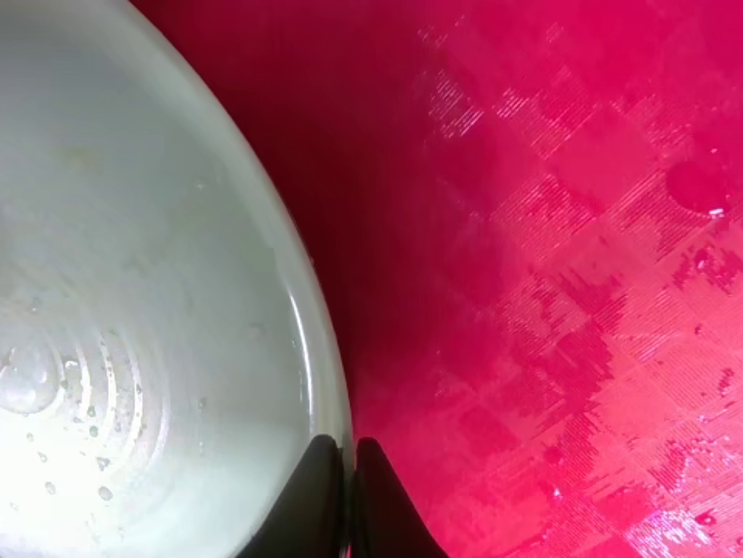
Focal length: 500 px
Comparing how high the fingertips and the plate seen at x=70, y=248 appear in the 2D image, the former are lower.
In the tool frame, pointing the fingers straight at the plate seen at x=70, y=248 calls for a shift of 6.0 cm left and 3.1 cm up.
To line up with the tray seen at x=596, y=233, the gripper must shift right.
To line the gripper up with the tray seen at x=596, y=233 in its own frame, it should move 4.4 cm right and 4.2 cm up.
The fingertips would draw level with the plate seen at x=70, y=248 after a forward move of 3.0 cm.
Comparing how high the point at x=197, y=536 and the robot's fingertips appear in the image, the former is lower.
